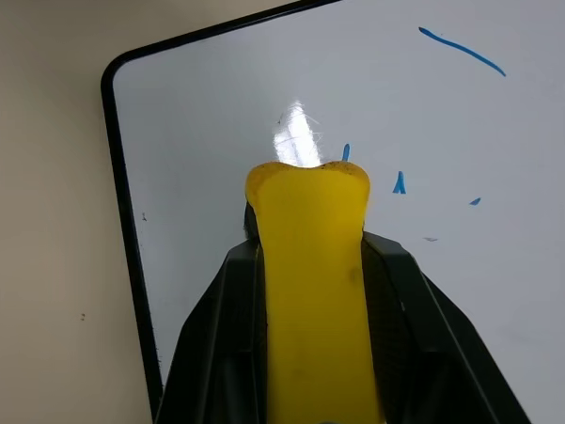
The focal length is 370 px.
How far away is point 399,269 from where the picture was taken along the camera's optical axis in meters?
0.075

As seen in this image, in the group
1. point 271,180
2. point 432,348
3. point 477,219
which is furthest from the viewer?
point 477,219

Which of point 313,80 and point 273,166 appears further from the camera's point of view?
point 313,80

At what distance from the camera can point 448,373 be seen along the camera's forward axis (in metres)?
0.061

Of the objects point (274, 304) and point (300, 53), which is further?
point (300, 53)

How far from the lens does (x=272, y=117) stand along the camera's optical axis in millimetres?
143

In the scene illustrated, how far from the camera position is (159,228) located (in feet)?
0.431

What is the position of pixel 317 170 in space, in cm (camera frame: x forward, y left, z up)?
(9.4, -0.9, 1.0)

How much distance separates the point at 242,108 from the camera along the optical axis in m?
0.144

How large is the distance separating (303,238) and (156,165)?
0.246 feet

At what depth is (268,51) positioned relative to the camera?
149 millimetres

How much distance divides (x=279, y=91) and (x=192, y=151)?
0.041 metres

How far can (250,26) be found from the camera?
0.152 m

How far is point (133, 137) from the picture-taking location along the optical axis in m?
0.141

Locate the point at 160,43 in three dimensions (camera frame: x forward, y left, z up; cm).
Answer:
(15.0, 5.0, 6.9)

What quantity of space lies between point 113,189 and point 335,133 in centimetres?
8.5

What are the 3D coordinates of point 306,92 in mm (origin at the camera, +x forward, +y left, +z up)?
(145, -9, 47)

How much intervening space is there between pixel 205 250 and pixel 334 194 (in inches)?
2.19

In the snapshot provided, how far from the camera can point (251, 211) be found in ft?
0.316

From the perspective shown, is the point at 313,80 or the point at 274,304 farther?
the point at 313,80

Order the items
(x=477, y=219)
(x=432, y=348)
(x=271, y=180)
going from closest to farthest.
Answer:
(x=432, y=348) → (x=271, y=180) → (x=477, y=219)

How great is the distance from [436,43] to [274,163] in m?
0.097

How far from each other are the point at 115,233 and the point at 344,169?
8.5 cm
